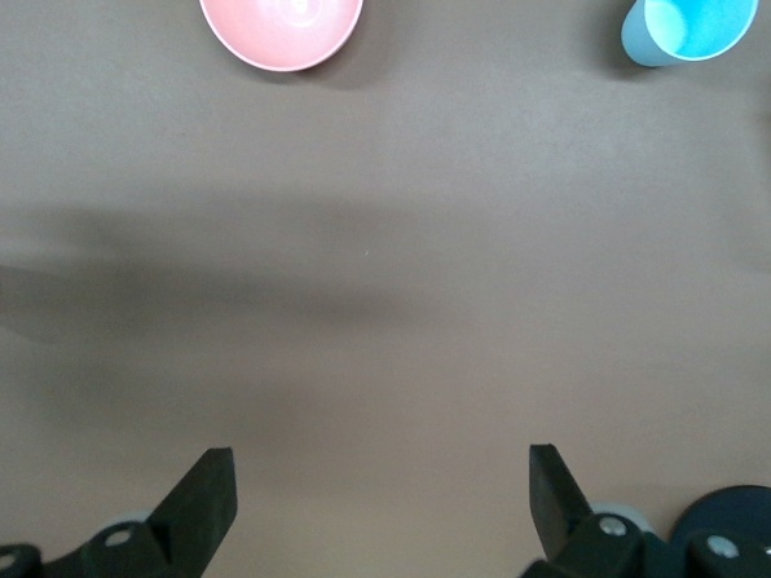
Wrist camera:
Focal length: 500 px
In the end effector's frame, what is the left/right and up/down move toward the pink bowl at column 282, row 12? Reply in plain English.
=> Move the gripper 0.103 m left and 0.251 m up.
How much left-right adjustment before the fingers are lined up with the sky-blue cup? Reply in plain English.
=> 0.241 m right, approximately.
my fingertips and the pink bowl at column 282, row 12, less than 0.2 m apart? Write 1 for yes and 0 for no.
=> 0
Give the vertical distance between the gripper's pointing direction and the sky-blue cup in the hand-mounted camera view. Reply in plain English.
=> Roughly 0.243 m up.
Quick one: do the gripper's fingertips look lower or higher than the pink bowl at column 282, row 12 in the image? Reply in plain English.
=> The gripper's fingertips are lower in the image.
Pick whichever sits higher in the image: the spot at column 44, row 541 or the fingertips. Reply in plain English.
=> The fingertips are higher in the image.
